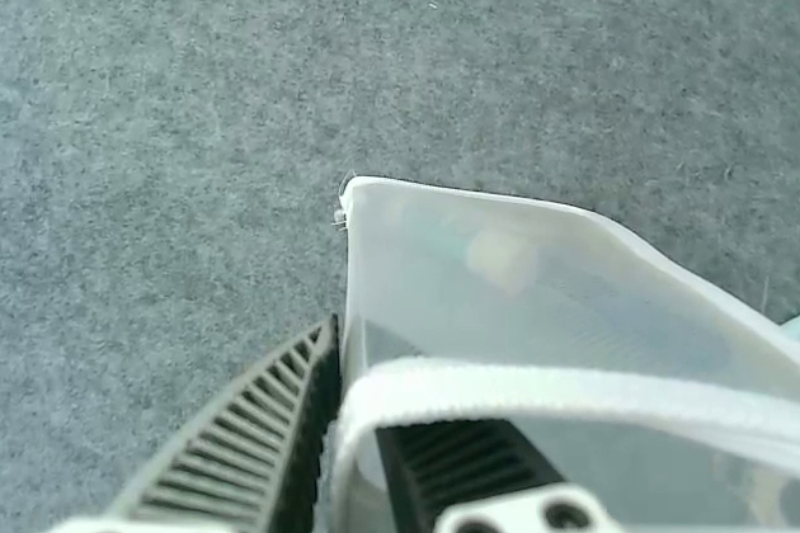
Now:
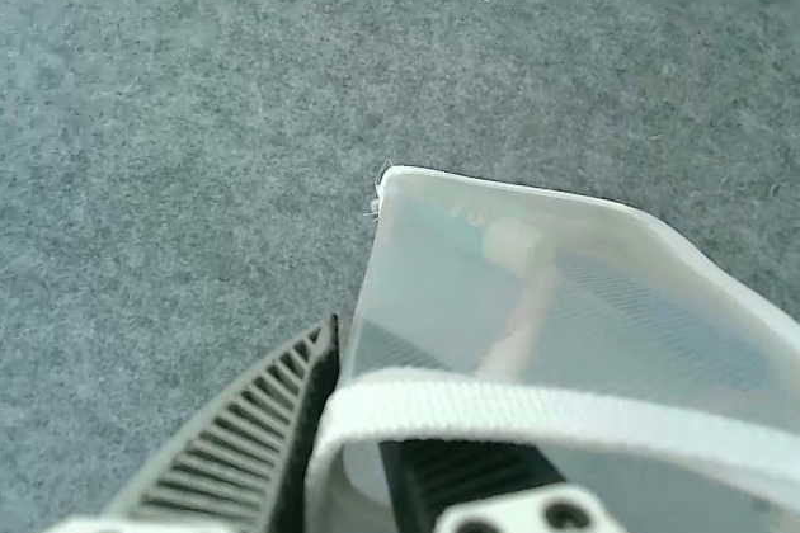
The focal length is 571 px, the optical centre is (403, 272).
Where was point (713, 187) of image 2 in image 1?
[668, 174]
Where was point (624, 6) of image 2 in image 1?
[570, 5]
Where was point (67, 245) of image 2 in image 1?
[33, 275]
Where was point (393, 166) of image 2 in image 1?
[356, 177]
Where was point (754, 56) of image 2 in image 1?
[701, 44]
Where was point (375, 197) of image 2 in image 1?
[338, 207]
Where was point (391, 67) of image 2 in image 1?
[345, 79]
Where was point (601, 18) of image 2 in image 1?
[548, 17]
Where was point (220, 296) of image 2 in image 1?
[188, 315]
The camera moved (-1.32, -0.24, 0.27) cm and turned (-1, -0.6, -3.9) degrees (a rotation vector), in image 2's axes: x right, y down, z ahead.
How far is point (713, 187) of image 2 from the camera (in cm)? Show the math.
In image 1: (668, 174)
Lens distortion: small
With the camera's turn undone = (668, 174) rotated by (1, 0.6, 3.9) degrees = (683, 182)
Shift in x = 683 - 713 = -30 px
Pixels from centre = 683 - 403 = 280 px
Depth = (focal length * move right - pixels from centre * move ahead) / shift = (571 * (-1.32) - 280 * 0.27) / (-30) = (-753.72 - 75.6) / (-30) = -829.32 / (-30) = 27.6 cm
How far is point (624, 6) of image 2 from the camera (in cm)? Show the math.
In image 1: (570, 5)
Lens distortion: small
With the camera's turn undone = (570, 5) rotated by (1, 0.6, 3.9) degrees = (596, 4)
Shift in x = 596 - 624 = -28 px
Pixels from centre = 596 - 403 = 193 px
Depth = (focal length * move right - pixels from centre * move ahead) / shift = (571 * (-1.32) - 193 * 0.27) / (-28) = (-753.72 - 52.11) / (-28) = -805.83 / (-28) = 28.8 cm
